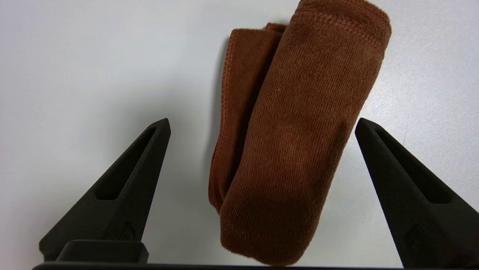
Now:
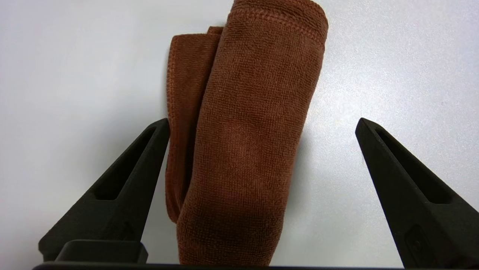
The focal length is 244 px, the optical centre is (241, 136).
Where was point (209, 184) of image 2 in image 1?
[258, 176]
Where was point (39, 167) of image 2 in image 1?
[94, 138]
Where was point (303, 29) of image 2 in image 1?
[368, 37]
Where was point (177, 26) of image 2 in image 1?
[235, 18]
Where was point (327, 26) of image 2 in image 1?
[390, 35]
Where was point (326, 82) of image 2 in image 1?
[376, 89]
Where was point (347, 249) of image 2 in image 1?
[373, 253]
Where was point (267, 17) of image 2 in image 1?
[335, 23]
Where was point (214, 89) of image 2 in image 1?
[273, 88]
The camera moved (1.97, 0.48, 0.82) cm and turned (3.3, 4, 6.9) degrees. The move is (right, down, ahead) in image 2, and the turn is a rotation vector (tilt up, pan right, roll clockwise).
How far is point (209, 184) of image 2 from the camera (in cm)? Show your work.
Same point in image 1: (258, 176)
Lens distortion: small
Corrected for the turn = (258, 176) rotated by (-3.3, -4, -6.9) degrees = (247, 189)
Parallax in x = 247 - 209 = 38 px
Pixels from centre = 247 - 241 = 6 px
Depth = (focal length * move right - pixels from centre * move ahead) / parallax = (244 * 1.97 - 6 * 0.82) / 38 = (480.68 - 4.92) / 38 = 475.76 / 38 = 12.5 cm
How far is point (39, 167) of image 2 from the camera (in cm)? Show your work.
Same point in image 1: (94, 138)
Lens distortion: small
Corrected for the turn = (94, 138) rotated by (-3.3, -4, -6.9) degrees = (71, 172)
Parallax in x = 71 - 39 = 32 px
Pixels from centre = 71 - 241 = -170 px
Depth = (focal length * move right - pixels from centre * move ahead) / parallax = (244 * 1.97 - (-170) * 0.82) / 32 = (480.68 - (-139.4)) / 32 = 620.08 / 32 = 19.4 cm
